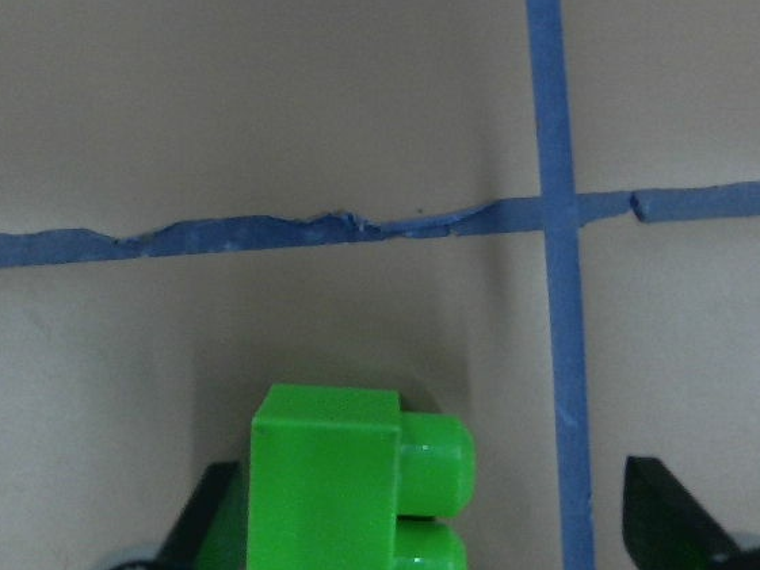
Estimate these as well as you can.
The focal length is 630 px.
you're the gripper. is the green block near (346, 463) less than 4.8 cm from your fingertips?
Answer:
Yes.
